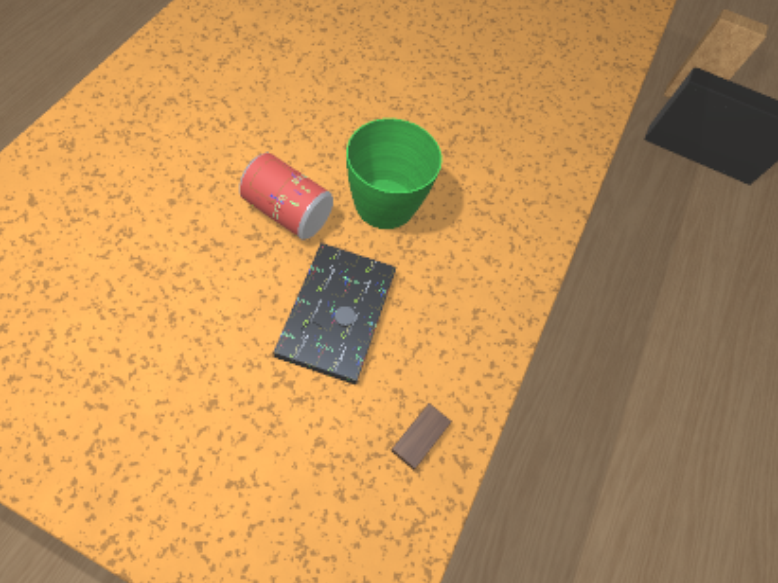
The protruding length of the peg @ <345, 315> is 0.6 cm.
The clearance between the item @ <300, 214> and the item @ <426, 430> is 27.4 cm.
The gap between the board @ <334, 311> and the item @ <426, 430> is 8.3 cm.
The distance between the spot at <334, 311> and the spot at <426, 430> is 18.8 cm.
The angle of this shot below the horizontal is 61 deg.
